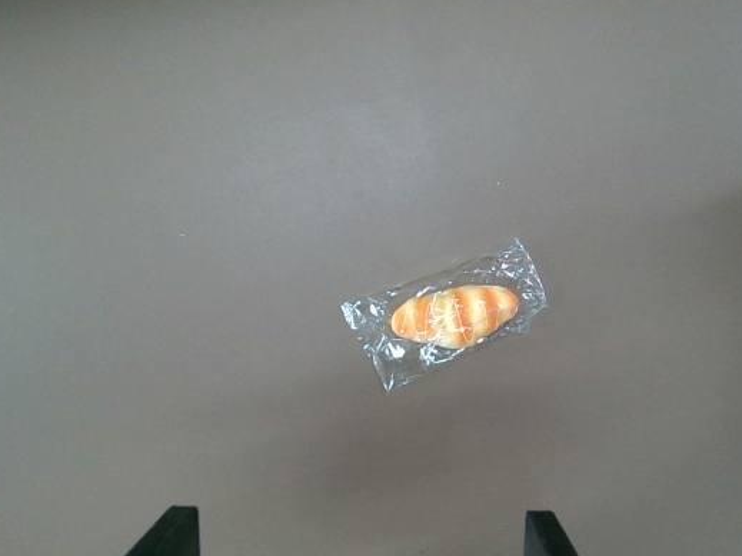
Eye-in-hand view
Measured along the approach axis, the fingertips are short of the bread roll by 434 millimetres.
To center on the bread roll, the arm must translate right.
